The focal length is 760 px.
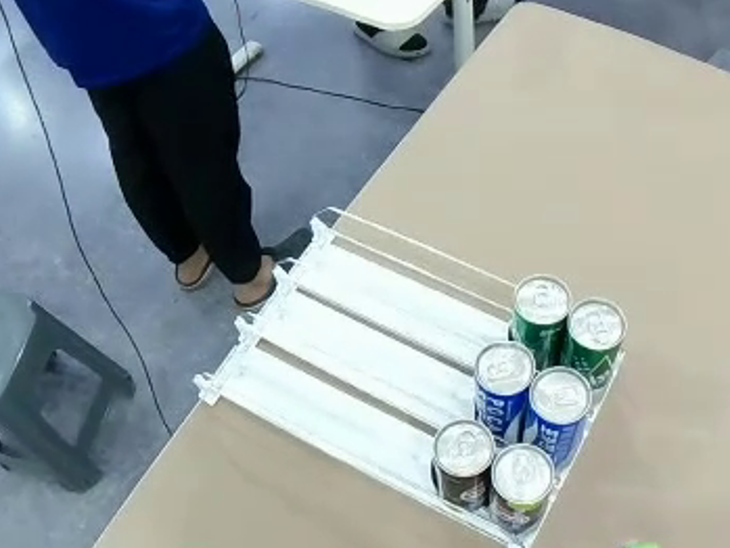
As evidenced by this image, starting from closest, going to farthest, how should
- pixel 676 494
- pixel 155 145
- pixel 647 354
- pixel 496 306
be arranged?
pixel 676 494 < pixel 647 354 < pixel 496 306 < pixel 155 145

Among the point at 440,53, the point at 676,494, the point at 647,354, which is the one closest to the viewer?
the point at 676,494

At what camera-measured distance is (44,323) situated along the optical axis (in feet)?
4.938

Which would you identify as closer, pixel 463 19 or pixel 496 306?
pixel 496 306

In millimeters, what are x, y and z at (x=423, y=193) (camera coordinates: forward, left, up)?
(907, -70, 98)

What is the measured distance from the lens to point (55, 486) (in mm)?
1709

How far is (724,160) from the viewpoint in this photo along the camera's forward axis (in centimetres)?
88.2

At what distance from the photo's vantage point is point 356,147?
7.226 ft

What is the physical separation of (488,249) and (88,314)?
1458mm

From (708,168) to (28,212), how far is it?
6.632ft

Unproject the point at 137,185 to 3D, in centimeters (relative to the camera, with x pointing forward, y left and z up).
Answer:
(161.0, 50.4, 20.0)

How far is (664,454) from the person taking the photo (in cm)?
69.5

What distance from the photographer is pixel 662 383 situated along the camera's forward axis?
0.737 m

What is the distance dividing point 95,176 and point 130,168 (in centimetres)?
79.7

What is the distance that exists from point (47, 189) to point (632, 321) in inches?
79.26

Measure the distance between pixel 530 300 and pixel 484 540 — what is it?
0.234 m

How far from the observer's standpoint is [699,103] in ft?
3.086

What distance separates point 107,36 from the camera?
3.711ft

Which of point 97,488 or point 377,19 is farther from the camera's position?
point 97,488

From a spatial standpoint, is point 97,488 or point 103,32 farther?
point 97,488

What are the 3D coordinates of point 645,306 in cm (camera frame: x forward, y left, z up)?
(78.7, -30.7, -3.3)

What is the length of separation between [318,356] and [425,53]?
70.17 inches

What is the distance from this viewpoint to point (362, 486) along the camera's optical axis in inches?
28.46
